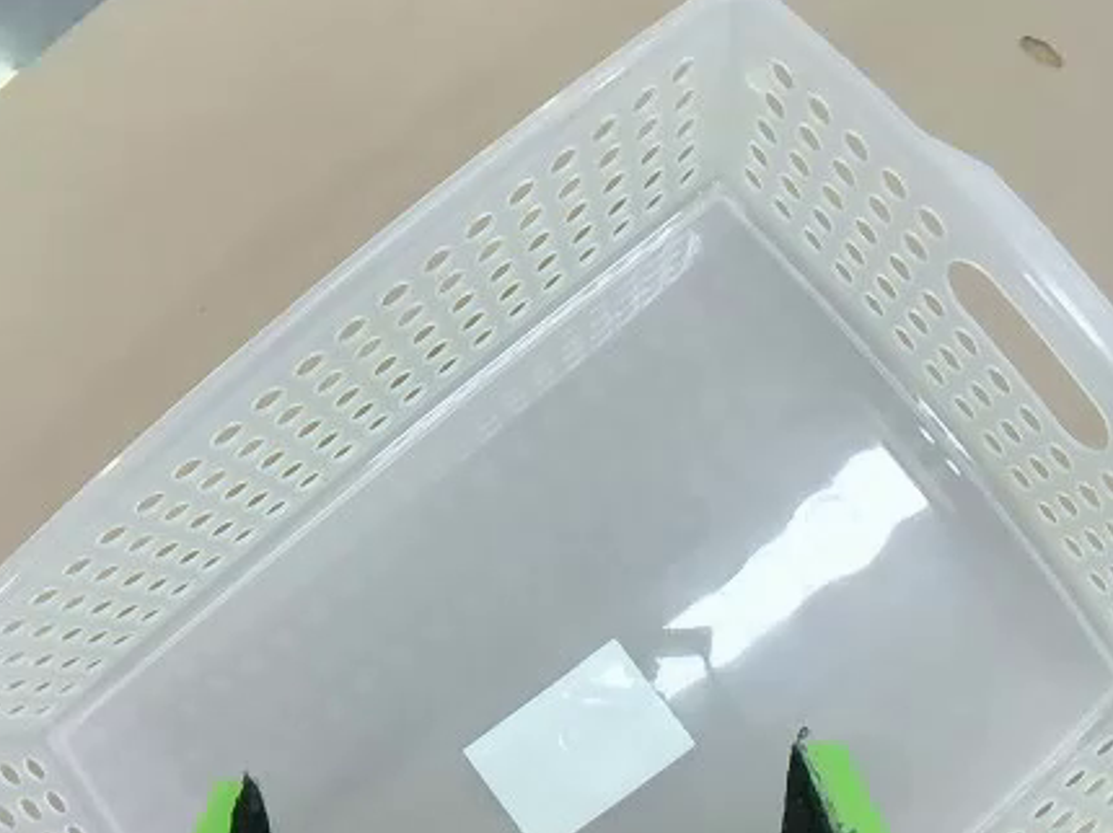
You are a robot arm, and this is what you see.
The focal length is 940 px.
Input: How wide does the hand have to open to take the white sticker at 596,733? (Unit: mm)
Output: 50 millimetres
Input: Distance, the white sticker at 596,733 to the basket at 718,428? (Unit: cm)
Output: 8.7 centimetres
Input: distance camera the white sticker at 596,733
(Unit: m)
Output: 0.240 metres
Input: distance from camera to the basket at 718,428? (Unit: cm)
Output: 24.6 centimetres
